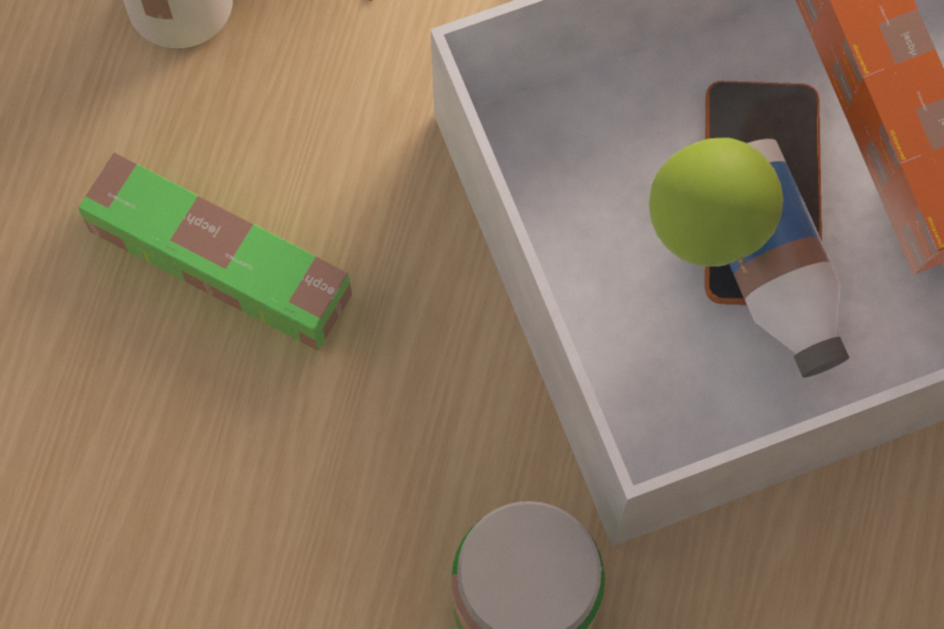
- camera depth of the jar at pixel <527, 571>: 1064 mm
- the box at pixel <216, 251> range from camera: 1182 mm
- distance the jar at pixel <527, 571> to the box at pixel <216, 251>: 281 mm
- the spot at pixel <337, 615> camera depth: 1152 mm
